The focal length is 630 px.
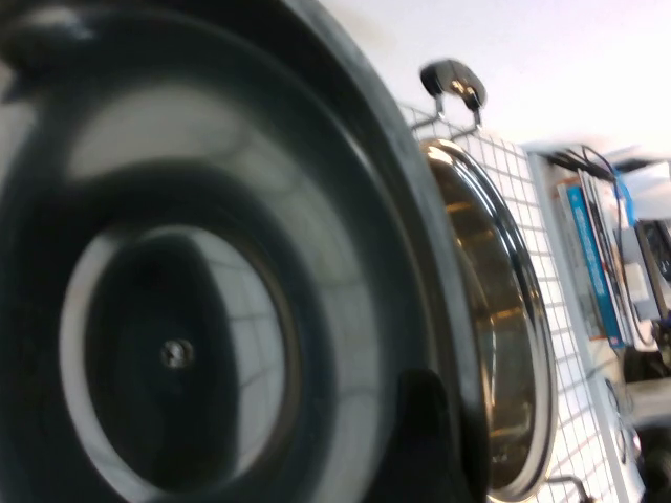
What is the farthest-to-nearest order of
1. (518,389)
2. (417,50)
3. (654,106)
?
(654,106)
(417,50)
(518,389)

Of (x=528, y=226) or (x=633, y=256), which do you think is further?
(x=633, y=256)

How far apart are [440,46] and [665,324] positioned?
40.71 inches

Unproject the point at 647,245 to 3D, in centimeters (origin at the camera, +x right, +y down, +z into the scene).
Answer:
(60.4, -2.7, 121.9)

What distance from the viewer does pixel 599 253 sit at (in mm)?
1112

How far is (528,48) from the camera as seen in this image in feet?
1.982

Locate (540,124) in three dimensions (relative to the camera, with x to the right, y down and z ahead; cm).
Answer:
(30.2, -19.6, 91.8)

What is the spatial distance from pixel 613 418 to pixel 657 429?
0.669 ft

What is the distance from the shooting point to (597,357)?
3.701 feet

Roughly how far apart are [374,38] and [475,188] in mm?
159

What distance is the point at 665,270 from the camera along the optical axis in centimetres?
122.9

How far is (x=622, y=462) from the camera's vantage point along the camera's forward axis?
107.6cm

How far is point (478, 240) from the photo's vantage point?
1.585 ft

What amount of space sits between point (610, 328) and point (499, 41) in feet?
2.341

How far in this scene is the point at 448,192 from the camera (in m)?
0.457

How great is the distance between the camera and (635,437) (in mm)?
1205

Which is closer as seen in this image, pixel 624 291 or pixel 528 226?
pixel 528 226

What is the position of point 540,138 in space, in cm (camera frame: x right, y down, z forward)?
(33.4, -19.4, 101.6)

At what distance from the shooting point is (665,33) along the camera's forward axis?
0.622 meters

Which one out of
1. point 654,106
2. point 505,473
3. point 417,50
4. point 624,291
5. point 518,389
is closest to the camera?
point 505,473

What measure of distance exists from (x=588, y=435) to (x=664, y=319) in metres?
0.361

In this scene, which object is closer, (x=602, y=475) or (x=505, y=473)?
(x=505, y=473)

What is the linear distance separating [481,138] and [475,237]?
477mm
